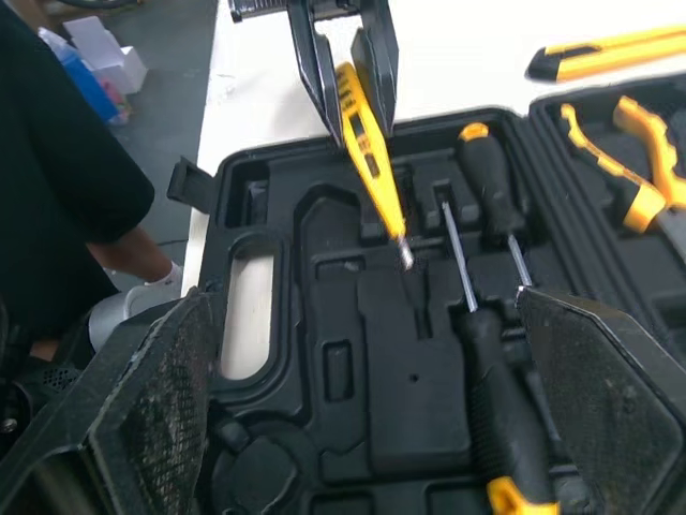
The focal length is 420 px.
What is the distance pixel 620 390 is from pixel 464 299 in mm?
134

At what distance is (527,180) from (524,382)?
0.110 metres

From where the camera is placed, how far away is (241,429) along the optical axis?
0.184 m

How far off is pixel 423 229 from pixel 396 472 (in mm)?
122

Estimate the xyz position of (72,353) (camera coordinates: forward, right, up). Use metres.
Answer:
(0.348, -0.224, -0.078)

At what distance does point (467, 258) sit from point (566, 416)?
0.138 meters

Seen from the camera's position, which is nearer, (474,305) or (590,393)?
(590,393)

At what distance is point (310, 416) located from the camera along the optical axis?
0.187 metres

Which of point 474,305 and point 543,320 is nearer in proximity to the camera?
point 543,320

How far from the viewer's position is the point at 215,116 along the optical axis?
35.1 cm

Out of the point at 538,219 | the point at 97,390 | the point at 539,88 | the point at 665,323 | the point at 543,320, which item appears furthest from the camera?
the point at 539,88

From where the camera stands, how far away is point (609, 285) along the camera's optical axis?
0.183 m

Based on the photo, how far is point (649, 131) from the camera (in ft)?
0.758

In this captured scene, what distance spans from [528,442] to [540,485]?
0.048 feet

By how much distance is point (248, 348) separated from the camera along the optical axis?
0.216m

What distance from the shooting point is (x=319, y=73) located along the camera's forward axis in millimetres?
201

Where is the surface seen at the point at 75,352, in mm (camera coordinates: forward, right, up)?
(351, -223, -77)

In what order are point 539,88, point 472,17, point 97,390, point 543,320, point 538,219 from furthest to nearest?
point 472,17 > point 539,88 > point 538,219 > point 543,320 > point 97,390

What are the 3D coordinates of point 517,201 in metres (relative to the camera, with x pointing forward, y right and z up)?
(0.224, 0.093, 0.031)

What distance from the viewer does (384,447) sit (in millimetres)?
168

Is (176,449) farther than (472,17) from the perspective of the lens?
No

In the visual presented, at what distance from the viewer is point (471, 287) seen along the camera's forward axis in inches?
7.91

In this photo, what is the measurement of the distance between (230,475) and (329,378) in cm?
5.8
